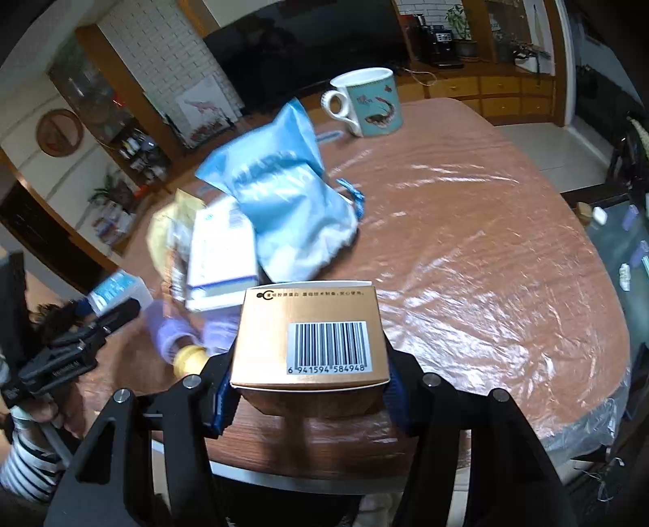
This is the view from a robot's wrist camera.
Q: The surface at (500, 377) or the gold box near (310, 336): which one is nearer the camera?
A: The gold box near (310, 336)
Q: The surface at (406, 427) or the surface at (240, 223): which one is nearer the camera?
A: The surface at (406, 427)
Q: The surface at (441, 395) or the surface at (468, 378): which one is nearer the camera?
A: The surface at (441, 395)
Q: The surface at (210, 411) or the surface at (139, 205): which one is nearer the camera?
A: The surface at (210, 411)
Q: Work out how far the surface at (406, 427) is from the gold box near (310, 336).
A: Approx. 4.6 centimetres
